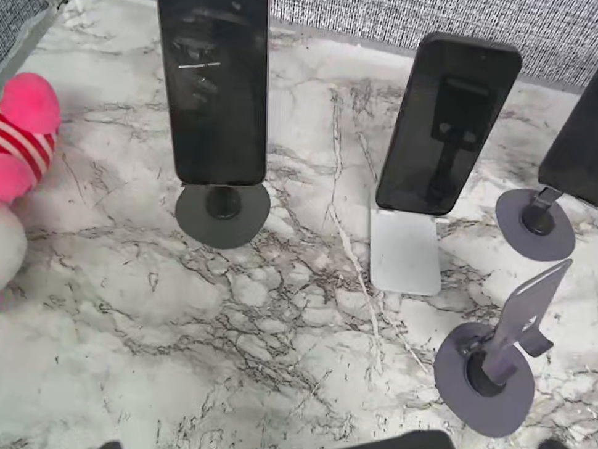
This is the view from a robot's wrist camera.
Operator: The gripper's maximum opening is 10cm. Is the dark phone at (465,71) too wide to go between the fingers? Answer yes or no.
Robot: No
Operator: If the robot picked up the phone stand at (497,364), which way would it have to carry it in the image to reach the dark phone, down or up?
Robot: Up
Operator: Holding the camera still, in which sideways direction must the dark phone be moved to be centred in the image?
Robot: Left
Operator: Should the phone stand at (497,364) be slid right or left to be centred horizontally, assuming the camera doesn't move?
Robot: Left
